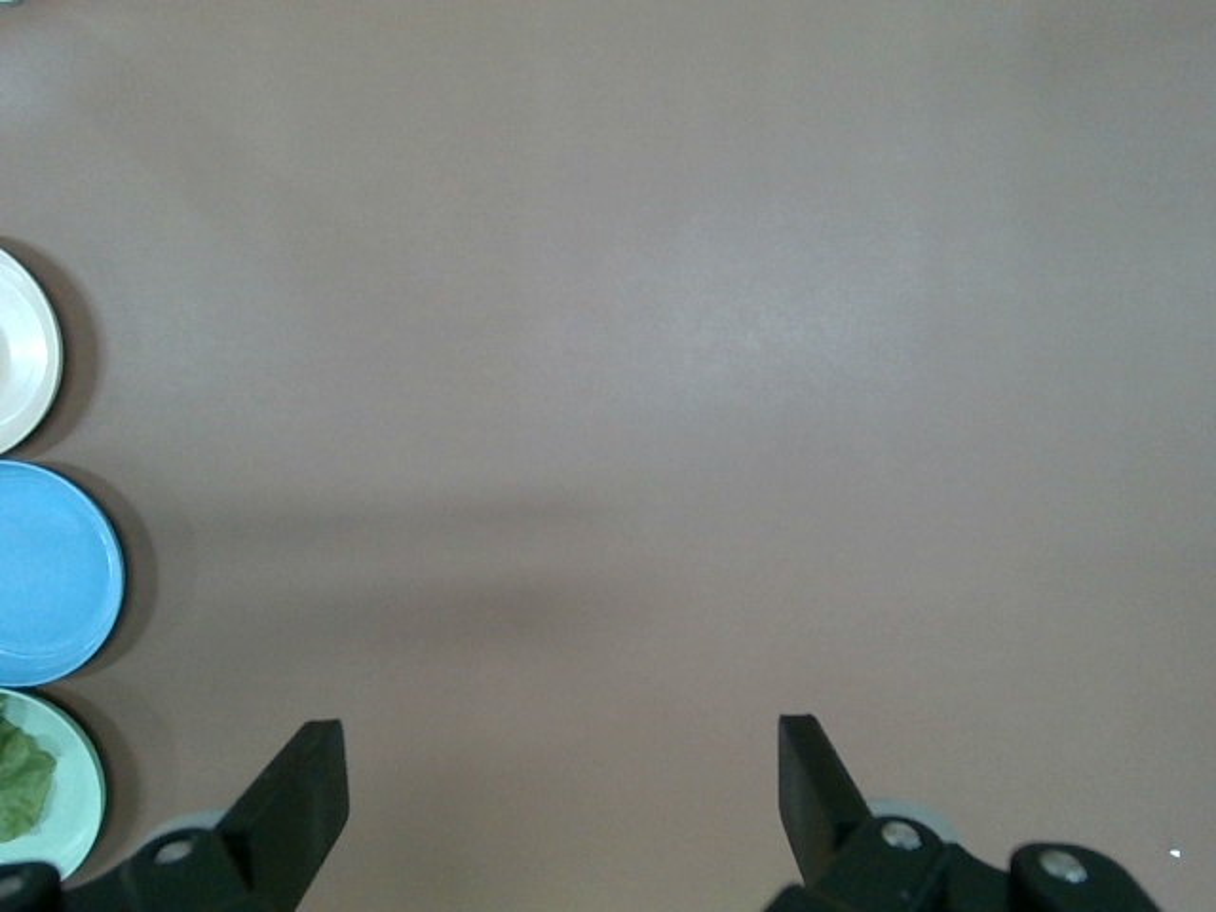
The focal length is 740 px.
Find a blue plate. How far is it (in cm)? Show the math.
Position in the image: (61, 555)
Endpoints: (62, 477), (62, 675)
Span in pixels = 675 - 477 = 198 px
Actual span ≈ 17.3 cm
Depth = focal length · actual span / span in pixels = 740 · 17.3 / 198 = 64.7 cm
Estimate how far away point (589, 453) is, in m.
0.630
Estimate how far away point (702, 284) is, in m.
0.615
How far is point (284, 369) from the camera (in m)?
0.631
